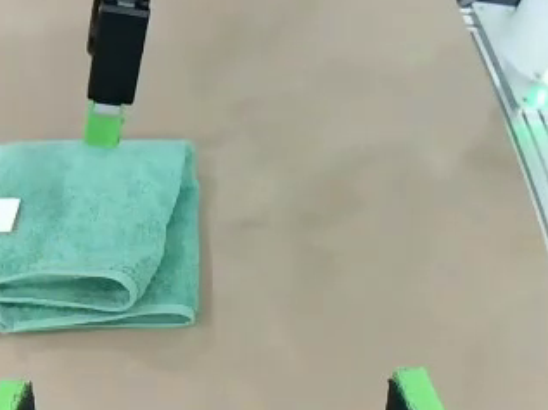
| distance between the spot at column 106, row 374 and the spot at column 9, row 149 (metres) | 0.23 |
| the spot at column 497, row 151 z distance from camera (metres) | 0.60 |
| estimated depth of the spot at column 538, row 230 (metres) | 0.55 |
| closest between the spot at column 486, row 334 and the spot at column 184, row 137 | spot at column 486, row 334 |
